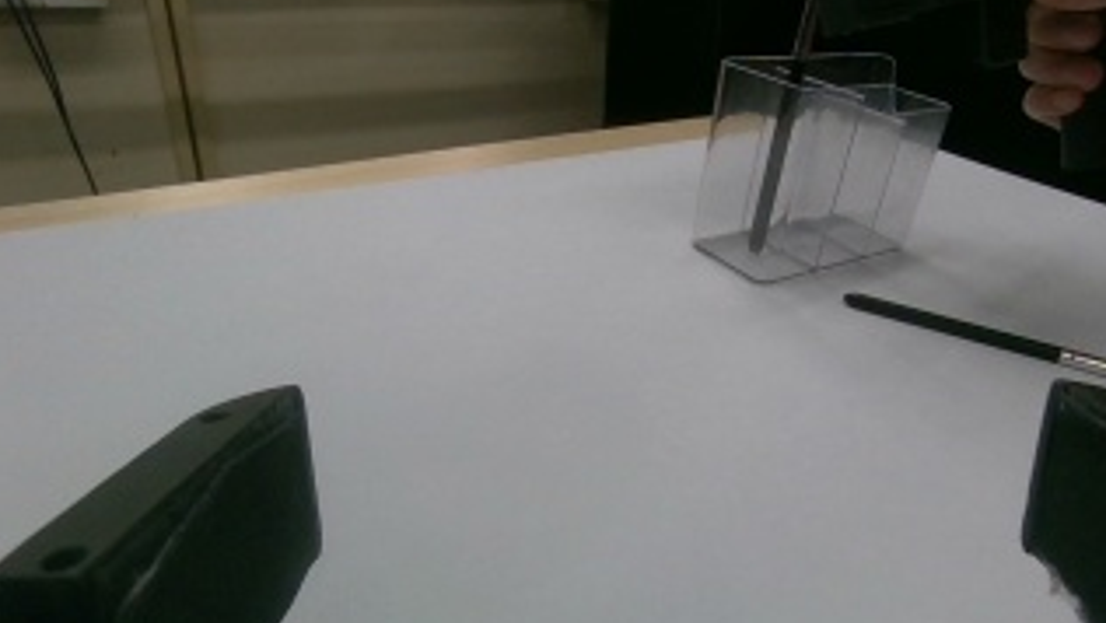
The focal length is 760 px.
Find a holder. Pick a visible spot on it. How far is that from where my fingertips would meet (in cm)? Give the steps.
Where the fingertips would meet: at (660, 415), depth ≈ 11.4 cm
Holder: at (813, 190), depth ≈ 37.8 cm
Forward = object depth − fingertip depth = 37.8 − 11.4 = 26.4 cm
Right of the fingertips ≈ 9.9 cm
Down from the fingertips ≈ -9.5 cm
Total distance = √(forward² + right² + down²) = √(26.4² + 9.9² + (-9.5)²) = 29.8 cm
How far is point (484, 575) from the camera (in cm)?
21.6
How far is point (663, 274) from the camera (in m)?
0.39
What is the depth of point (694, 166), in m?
0.55
